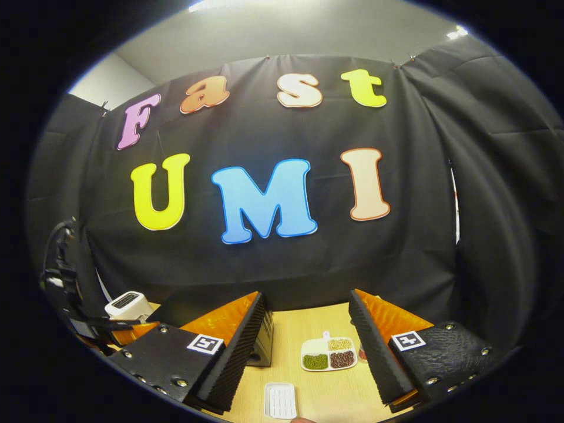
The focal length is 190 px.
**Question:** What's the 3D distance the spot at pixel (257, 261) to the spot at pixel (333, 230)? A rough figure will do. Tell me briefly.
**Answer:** Roughly 283 mm.

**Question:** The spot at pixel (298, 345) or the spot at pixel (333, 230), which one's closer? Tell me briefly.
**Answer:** The spot at pixel (298, 345) is in front.

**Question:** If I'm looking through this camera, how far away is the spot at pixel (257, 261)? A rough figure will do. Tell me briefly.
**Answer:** Close to 617 mm.

